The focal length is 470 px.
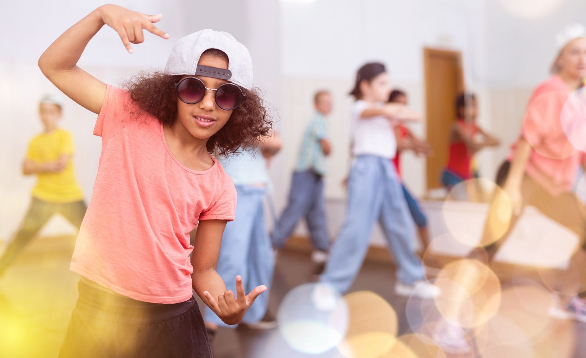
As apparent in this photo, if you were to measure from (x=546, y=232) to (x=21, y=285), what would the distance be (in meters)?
4.30

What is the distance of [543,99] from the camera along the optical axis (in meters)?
2.70

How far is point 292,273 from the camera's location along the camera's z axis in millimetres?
4477

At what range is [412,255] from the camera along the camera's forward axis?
11.8 feet

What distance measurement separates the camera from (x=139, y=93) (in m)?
1.15

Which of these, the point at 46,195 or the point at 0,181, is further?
the point at 0,181

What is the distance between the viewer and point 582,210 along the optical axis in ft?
8.80

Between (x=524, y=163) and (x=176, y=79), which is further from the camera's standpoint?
(x=524, y=163)

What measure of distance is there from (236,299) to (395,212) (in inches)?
99.3

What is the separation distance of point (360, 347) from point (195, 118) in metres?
1.90

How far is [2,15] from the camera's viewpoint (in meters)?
1.80

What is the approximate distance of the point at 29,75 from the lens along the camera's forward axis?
322 centimetres

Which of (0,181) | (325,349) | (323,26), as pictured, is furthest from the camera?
(323,26)

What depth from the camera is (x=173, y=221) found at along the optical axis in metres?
1.13

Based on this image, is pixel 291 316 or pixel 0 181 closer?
pixel 291 316

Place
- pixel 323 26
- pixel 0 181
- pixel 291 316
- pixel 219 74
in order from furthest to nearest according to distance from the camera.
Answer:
pixel 323 26 → pixel 0 181 → pixel 291 316 → pixel 219 74

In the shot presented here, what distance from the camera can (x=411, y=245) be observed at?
11.6 ft

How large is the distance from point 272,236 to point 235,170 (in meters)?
2.17

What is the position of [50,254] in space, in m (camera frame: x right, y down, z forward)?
(-2.45, 0.77, 4.75)

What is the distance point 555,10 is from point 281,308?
136 inches

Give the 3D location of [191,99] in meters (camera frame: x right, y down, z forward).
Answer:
(-0.23, -0.18, 1.08)

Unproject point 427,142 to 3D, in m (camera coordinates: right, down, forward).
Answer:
(1.48, -0.41, 5.18)

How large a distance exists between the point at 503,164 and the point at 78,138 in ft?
12.4
